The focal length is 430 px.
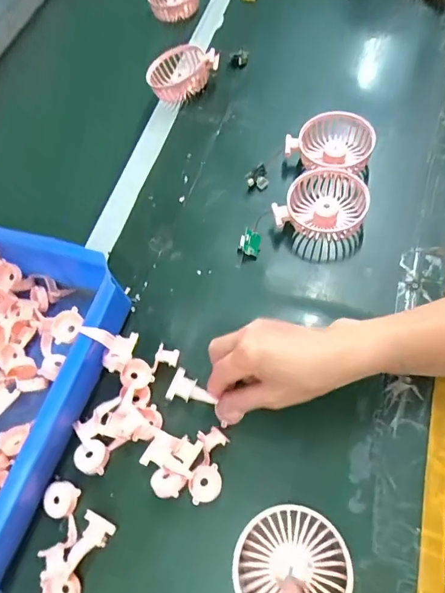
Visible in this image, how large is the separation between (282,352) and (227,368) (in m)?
0.053

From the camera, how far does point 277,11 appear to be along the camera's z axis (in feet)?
3.066

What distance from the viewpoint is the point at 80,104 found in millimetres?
624

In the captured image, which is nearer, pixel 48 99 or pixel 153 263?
pixel 153 263

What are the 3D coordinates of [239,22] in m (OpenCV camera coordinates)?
(0.044, -0.695, 1.099)

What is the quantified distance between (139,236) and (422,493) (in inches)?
15.87

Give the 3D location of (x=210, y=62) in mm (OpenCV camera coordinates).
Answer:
(-15, -319, 591)

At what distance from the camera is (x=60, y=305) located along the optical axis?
18.97 inches

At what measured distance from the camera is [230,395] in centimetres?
38.3

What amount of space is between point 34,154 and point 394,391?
0.586 metres

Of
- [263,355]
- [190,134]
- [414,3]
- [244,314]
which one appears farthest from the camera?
[414,3]

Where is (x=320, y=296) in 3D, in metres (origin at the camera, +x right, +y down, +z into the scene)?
(0.107, 0.000, 0.461)

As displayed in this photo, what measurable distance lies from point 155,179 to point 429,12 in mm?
523

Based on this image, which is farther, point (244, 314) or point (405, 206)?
point (405, 206)

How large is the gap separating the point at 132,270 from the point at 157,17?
511 mm

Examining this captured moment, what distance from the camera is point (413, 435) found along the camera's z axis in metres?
0.378

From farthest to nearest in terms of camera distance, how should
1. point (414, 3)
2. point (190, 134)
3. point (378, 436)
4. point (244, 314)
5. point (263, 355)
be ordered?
point (414, 3)
point (190, 134)
point (244, 314)
point (378, 436)
point (263, 355)

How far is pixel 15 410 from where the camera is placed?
1.411 ft

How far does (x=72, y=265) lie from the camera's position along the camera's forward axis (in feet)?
1.477

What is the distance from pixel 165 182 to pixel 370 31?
62.1cm

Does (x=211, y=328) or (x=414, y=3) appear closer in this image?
(x=211, y=328)

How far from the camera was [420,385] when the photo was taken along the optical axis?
394 mm

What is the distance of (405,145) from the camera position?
2.007 feet
